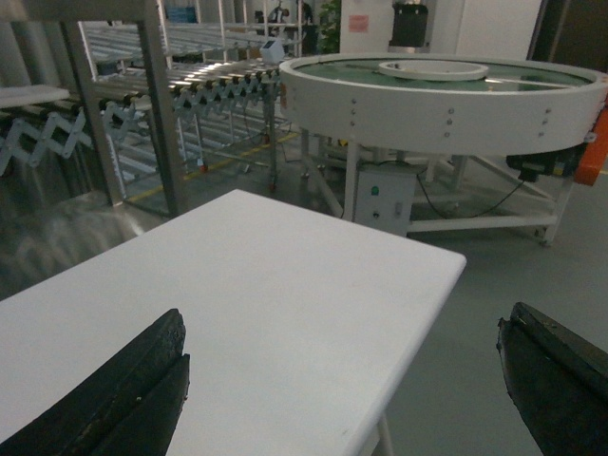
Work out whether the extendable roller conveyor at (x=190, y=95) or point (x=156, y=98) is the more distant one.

The extendable roller conveyor at (x=190, y=95).

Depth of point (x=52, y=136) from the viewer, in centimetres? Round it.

That's 139 centimetres.

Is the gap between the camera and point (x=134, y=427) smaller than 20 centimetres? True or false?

true

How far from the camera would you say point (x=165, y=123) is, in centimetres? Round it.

Close to 103 centimetres.

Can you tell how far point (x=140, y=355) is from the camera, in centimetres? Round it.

Maybe 8 centimetres.

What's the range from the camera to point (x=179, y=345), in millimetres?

I'd say 97 millimetres.

